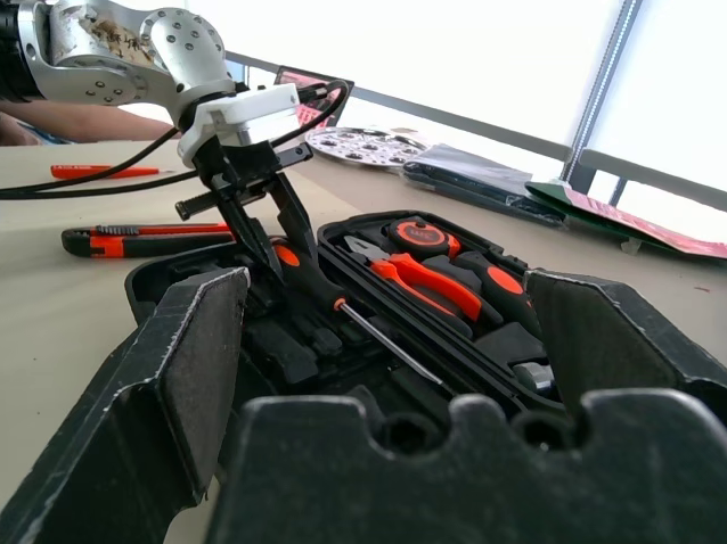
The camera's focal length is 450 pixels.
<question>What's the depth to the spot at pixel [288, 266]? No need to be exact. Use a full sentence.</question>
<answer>In camera coordinates, the spot at pixel [288, 266] has a depth of 32 centimetres.</answer>
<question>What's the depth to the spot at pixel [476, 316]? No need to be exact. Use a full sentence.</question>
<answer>In camera coordinates, the spot at pixel [476, 316] has a depth of 32 centimetres.</answer>
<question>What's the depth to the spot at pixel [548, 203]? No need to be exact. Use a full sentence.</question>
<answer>In camera coordinates, the spot at pixel [548, 203] has a depth of 54 centimetres.</answer>
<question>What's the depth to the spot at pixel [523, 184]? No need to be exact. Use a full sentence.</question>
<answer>In camera coordinates, the spot at pixel [523, 184] has a depth of 60 centimetres.</answer>
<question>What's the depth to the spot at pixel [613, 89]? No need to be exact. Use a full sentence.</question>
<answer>In camera coordinates, the spot at pixel [613, 89] has a depth of 80 centimetres.</answer>
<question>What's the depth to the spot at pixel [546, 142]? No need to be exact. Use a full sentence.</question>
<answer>In camera coordinates, the spot at pixel [546, 142] has a depth of 88 centimetres.</answer>
